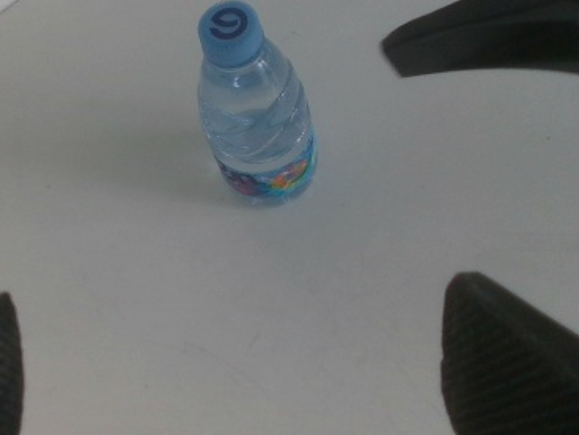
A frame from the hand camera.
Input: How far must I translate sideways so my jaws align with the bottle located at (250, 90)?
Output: Right by 1.6 centimeters
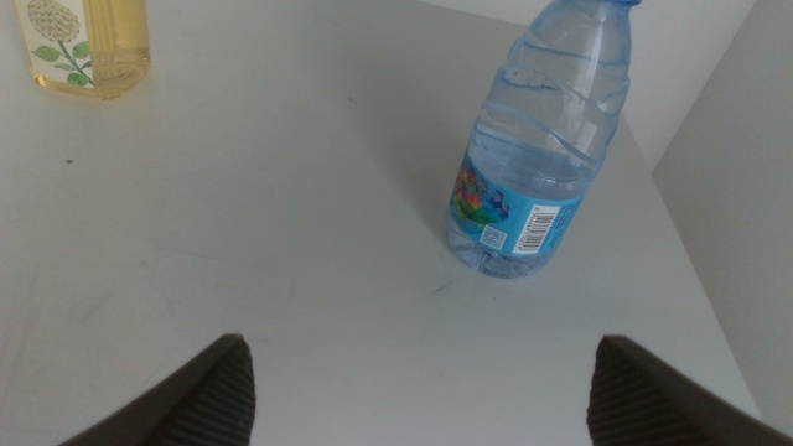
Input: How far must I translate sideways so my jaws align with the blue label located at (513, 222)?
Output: Right by 5.0 centimeters
